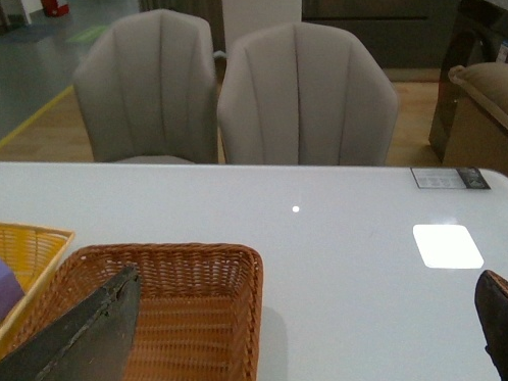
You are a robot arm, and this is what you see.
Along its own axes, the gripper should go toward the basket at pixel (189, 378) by 3.9 in to the left and 12.5 in down.
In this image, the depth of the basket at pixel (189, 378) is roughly 16.9 in.
